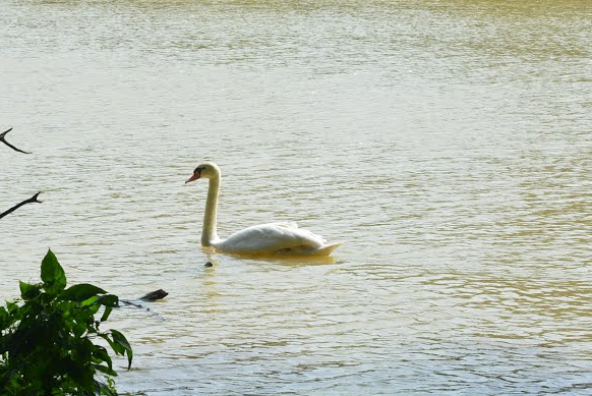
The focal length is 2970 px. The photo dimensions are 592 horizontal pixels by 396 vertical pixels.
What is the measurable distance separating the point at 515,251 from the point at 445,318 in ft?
7.85

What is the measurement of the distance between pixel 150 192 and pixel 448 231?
2654mm

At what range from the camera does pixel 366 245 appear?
14163 millimetres

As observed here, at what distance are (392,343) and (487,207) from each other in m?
5.36

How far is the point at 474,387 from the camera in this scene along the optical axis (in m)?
9.64

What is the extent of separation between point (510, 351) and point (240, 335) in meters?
1.08

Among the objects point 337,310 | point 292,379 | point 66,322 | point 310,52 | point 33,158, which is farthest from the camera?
point 310,52

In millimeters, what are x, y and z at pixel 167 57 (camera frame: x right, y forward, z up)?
(-1368, 31543, 1492)

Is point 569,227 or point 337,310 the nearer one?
point 337,310

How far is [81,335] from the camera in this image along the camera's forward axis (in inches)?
231

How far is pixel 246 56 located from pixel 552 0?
17.9 meters

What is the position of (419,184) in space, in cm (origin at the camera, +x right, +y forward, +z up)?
(72, 1735, 8)

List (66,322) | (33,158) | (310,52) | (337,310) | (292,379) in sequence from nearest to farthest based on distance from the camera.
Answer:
(66,322)
(292,379)
(337,310)
(33,158)
(310,52)

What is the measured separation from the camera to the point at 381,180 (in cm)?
1760

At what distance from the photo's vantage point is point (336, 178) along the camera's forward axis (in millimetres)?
17739

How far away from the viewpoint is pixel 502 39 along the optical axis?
1396 inches

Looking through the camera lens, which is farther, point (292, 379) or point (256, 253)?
point (256, 253)

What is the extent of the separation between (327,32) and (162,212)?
2190cm

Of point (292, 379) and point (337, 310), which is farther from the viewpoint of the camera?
point (337, 310)

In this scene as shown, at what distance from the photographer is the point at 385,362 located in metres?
10.2

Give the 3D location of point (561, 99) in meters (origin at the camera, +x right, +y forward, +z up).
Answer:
(2.24, 25.01, 0.83)

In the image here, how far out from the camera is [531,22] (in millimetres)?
39973

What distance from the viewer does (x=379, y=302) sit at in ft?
39.5
